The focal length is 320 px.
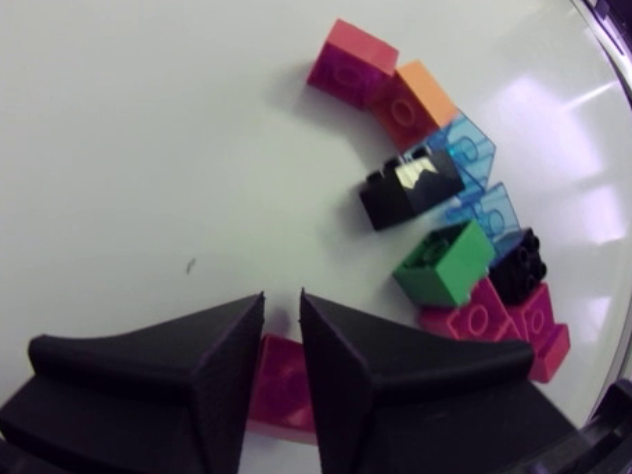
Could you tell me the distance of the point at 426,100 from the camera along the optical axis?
0.390 ft

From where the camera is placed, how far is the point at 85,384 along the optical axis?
1.69 inches

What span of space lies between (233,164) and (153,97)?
50 millimetres

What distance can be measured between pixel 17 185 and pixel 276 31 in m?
0.151

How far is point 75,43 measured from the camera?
106mm

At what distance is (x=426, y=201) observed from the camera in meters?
0.117

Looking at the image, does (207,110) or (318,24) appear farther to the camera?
(318,24)

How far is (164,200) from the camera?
11.3 centimetres

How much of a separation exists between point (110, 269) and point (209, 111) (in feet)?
0.258

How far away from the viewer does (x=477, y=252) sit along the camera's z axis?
0.380ft

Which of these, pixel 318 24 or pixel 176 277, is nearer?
pixel 176 277

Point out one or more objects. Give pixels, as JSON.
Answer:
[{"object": "brick", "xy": [282, 399]}]

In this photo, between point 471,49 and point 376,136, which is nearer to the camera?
point 376,136

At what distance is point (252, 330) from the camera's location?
10.6 centimetres

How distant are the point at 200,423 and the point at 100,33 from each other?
17.9cm

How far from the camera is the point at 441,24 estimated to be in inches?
7.18

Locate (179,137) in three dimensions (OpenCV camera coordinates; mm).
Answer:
(-56, -41, 118)

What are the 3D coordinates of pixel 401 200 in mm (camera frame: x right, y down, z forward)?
(33, -14, 118)
